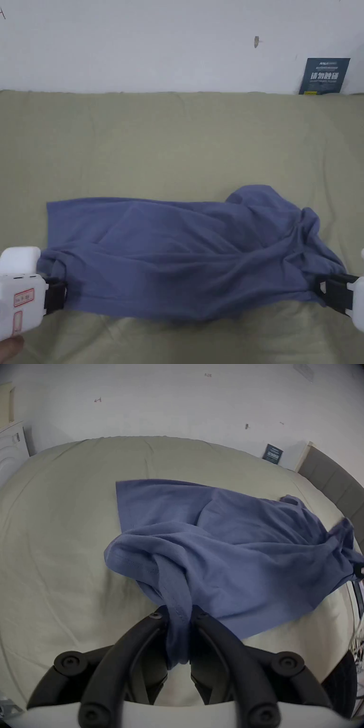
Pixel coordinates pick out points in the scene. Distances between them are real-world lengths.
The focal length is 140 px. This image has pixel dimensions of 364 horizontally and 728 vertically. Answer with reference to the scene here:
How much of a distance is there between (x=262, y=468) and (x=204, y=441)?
0.449 m

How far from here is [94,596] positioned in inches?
6.05

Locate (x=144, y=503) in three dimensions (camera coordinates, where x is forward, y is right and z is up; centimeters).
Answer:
(25.1, -6.9, 8.0)

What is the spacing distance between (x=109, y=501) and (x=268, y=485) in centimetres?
52.9

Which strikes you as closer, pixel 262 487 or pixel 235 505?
pixel 235 505

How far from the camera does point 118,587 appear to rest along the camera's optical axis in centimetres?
16.7

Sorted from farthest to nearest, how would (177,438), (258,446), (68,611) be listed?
(258,446), (177,438), (68,611)

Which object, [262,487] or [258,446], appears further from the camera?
[258,446]

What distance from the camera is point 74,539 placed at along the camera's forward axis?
0.193m

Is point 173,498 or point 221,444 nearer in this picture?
point 173,498

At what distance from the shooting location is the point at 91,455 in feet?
1.308

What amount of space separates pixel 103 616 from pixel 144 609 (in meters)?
0.054

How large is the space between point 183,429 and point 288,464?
94.0 centimetres

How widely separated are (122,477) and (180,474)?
15.8cm

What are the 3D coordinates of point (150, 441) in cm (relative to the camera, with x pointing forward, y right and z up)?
(55.1, -15.2, 50.4)

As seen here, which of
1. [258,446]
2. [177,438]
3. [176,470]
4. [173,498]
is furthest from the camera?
[258,446]

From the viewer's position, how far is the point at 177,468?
1.242 ft

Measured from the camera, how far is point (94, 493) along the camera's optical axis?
26.4 centimetres

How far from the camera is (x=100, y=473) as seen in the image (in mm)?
319

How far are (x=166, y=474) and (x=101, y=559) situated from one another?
27.6 centimetres

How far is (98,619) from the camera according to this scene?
139 millimetres

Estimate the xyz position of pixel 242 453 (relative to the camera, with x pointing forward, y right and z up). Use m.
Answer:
(0.705, 0.376, 0.573)

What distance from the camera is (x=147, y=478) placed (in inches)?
12.62
